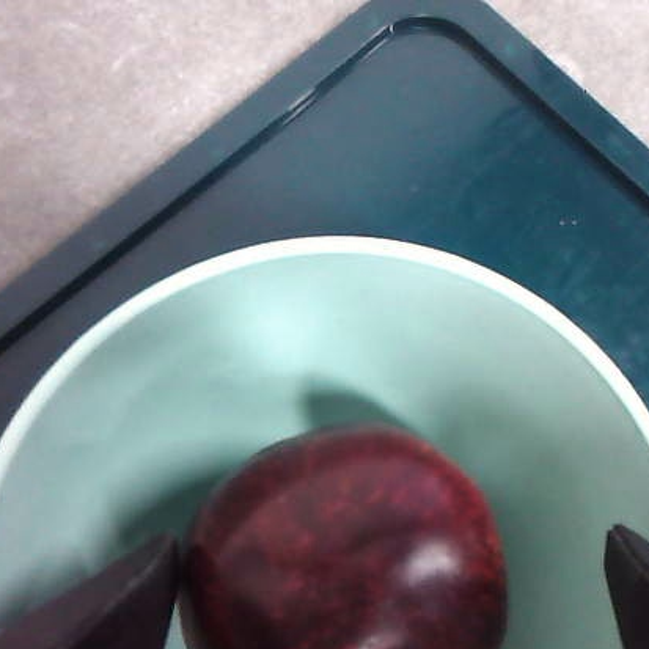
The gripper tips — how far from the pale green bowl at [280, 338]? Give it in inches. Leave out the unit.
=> 2.0
